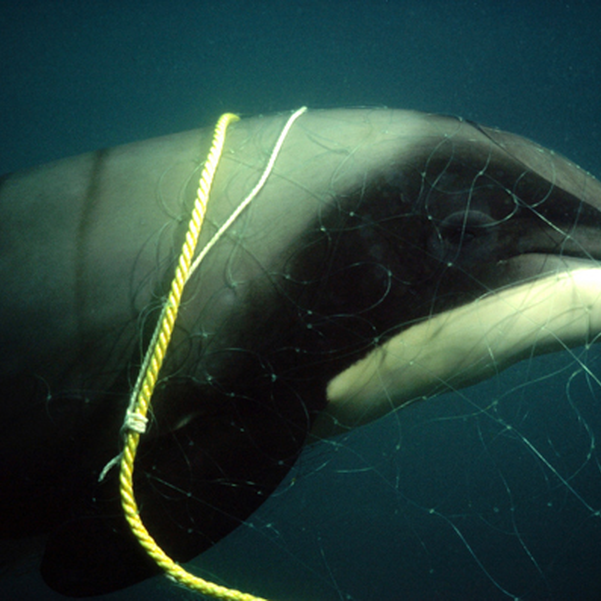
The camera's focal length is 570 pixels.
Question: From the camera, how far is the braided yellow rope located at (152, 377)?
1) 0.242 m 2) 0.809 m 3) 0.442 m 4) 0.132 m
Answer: 3

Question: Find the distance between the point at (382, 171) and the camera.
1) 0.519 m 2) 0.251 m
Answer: 1

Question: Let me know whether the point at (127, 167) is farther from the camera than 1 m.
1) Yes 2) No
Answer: 2

